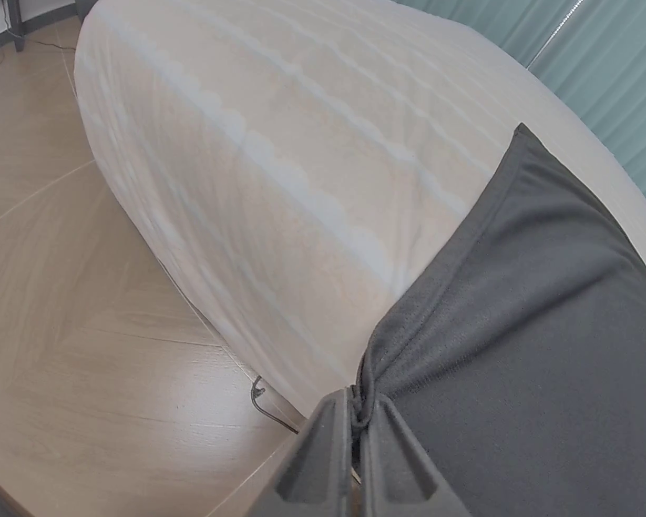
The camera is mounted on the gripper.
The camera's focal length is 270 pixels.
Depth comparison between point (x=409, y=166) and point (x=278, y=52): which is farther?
point (x=278, y=52)

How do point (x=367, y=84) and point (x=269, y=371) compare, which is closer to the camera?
point (x=367, y=84)

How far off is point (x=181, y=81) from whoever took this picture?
0.173 metres

